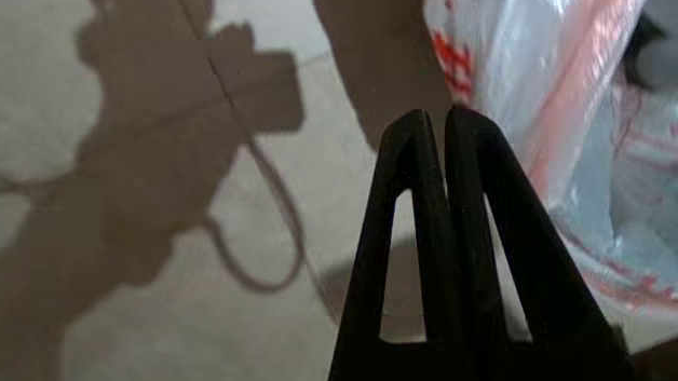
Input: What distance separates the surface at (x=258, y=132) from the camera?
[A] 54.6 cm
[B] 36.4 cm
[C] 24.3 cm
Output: [A] 54.6 cm
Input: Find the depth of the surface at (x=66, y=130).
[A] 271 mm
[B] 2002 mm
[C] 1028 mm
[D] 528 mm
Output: [D] 528 mm
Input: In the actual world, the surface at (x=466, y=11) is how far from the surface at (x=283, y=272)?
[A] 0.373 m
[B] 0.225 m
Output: [A] 0.373 m
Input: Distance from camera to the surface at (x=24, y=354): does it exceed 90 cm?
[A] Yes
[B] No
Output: [B] No
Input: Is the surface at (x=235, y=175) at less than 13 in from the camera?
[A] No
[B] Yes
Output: [A] No
